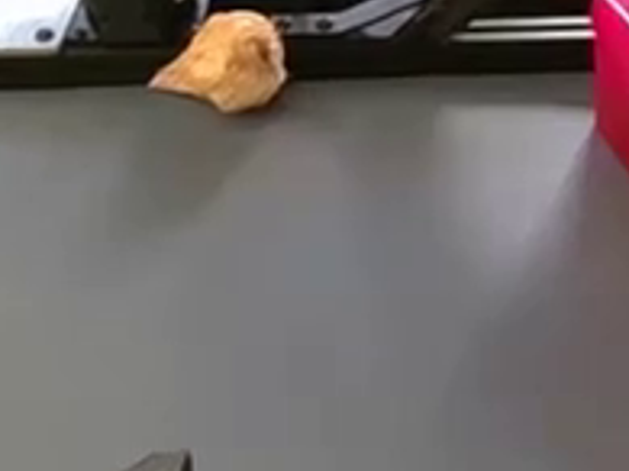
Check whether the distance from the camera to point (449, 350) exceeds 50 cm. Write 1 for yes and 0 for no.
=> 0
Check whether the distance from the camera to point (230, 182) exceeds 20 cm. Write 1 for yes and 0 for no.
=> 1
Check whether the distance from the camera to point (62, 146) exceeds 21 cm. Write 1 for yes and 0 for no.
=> 1
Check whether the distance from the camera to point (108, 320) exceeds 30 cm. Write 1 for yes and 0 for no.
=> 1
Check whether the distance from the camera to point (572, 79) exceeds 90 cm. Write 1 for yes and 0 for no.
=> 0
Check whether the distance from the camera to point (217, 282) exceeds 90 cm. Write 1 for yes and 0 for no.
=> 0
